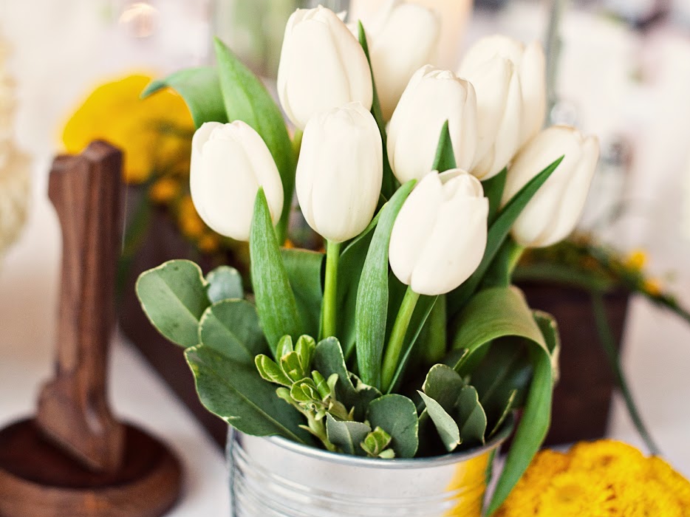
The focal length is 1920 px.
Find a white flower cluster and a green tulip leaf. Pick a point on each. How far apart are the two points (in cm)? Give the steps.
White flower cluster: pixel (411, 143), depth ~ 81.7 cm
Green tulip leaf: pixel (533, 354), depth ~ 88.4 cm
Gap in the image plane ~ 11.2 cm
Depth gap = 88.4 - 81.7 = 6.7 cm
Total distance = sqrt(gap in the image plane**2 + depth gap**2) = sqrt(11.2**2 + 6.7**2) = 13.1 cm
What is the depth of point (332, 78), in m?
0.824
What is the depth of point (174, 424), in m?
1.070
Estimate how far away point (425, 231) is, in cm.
79.3
